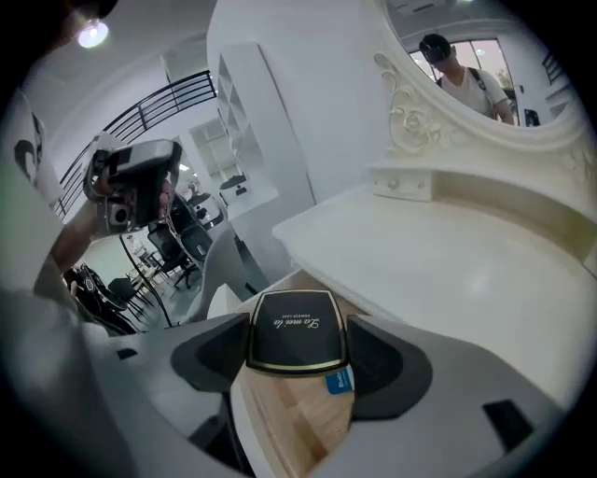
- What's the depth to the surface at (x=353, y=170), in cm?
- 57.9 centimetres.
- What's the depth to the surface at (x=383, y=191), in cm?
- 33.5 centimetres.
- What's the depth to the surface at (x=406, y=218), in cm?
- 24.0 centimetres.
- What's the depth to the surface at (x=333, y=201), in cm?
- 45.3 centimetres.
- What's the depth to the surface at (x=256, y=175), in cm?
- 129.3 centimetres.
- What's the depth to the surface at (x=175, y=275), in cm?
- 212.1 centimetres.
